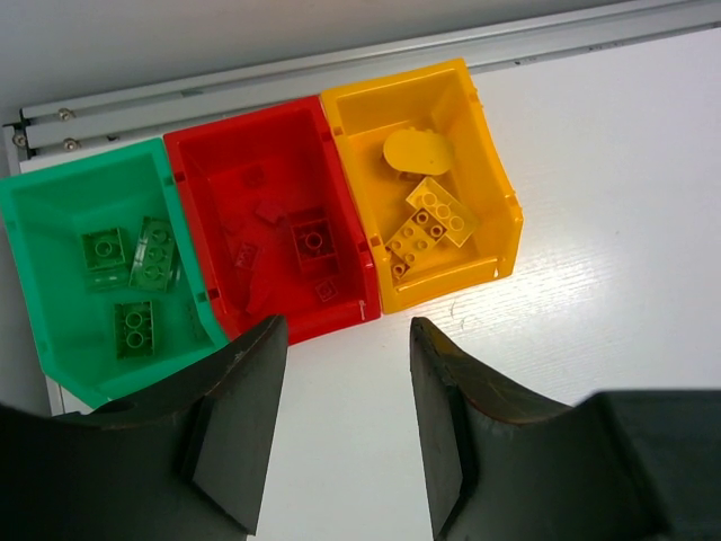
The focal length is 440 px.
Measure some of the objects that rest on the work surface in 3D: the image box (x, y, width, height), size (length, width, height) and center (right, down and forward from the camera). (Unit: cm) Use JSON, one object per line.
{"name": "yellow plastic bin", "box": [321, 60, 202, 253], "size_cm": [17.2, 11.7, 8.1], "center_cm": [5.0, -6.4, 37.1]}

